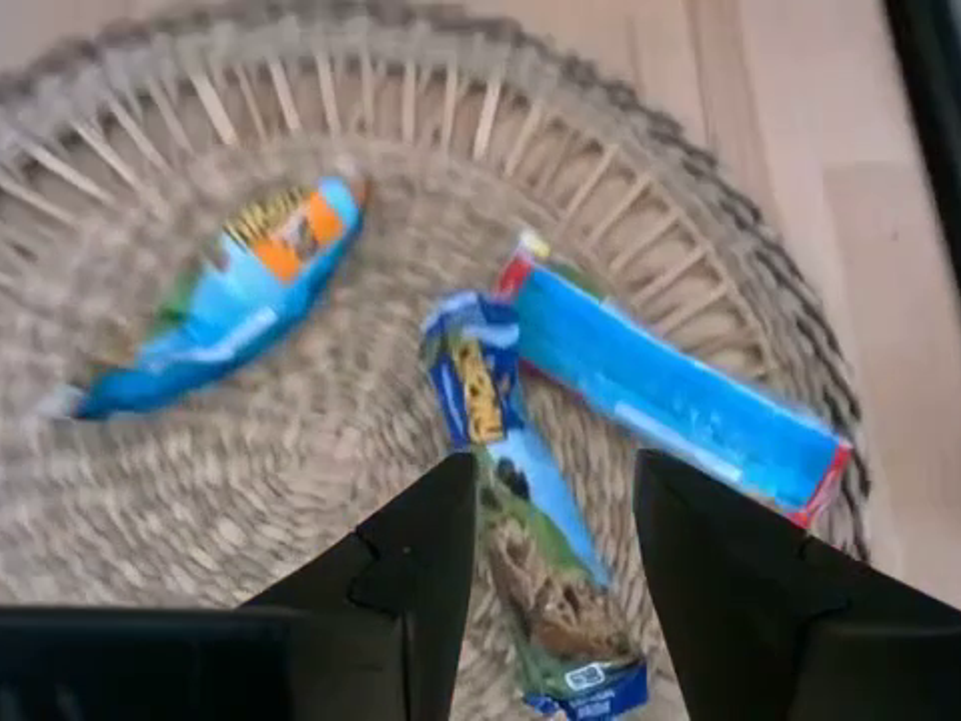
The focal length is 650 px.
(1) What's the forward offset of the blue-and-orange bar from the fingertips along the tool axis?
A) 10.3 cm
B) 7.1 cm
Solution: A
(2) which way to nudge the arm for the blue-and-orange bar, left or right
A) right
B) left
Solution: B
